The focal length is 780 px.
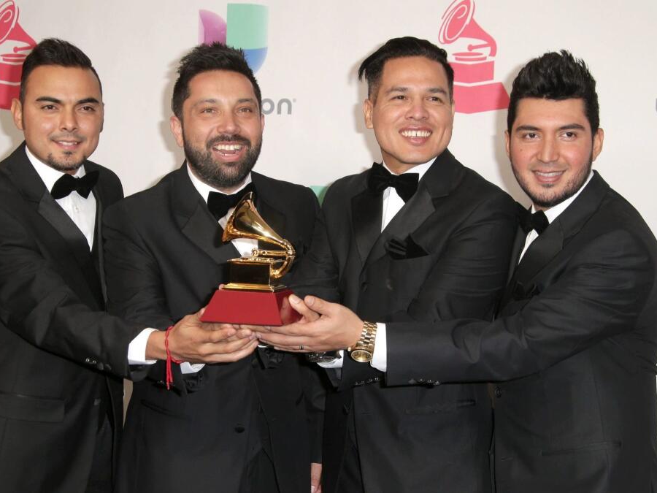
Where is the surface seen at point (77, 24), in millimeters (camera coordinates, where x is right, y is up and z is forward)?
(-1431, 1266, 4389)

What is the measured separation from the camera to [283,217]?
2.92 meters

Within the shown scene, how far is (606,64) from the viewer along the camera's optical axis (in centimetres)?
381

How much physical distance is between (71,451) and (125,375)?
494 millimetres

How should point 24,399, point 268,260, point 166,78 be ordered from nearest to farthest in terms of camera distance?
point 268,260
point 24,399
point 166,78

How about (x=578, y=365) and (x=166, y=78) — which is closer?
(x=578, y=365)

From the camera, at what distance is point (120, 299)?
272cm

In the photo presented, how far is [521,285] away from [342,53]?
1983 mm

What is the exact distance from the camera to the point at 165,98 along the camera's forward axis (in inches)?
170

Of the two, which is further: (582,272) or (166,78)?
(166,78)

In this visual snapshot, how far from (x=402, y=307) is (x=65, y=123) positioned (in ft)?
4.81

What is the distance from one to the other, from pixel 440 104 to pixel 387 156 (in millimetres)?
271

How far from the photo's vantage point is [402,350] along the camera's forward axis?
242 cm

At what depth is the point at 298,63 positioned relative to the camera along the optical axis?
4145 millimetres

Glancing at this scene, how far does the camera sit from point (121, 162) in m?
4.35

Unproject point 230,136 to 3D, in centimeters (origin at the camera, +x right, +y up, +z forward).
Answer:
(-36, 40, 285)

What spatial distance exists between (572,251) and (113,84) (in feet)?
9.39

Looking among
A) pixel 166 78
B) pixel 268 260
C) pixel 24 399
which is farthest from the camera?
pixel 166 78

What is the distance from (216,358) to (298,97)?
2122 mm

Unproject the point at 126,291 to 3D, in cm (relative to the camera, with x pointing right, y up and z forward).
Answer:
(-70, -16, 269)

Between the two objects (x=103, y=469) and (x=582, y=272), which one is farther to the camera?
(x=103, y=469)

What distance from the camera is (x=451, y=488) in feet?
8.24

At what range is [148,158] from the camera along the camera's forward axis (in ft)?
14.2
